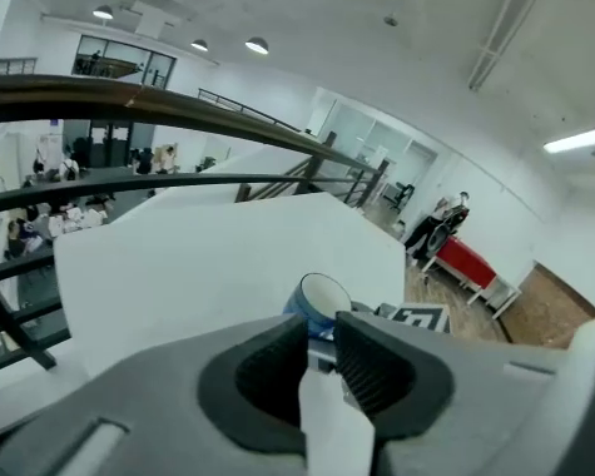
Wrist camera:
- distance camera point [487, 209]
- 2.71 metres
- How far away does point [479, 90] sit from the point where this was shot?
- 1.97 metres
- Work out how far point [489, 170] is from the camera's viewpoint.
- 2.45 metres
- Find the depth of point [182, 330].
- 0.25 metres
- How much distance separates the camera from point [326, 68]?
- 3.15 metres
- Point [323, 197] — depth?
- 1.05 metres
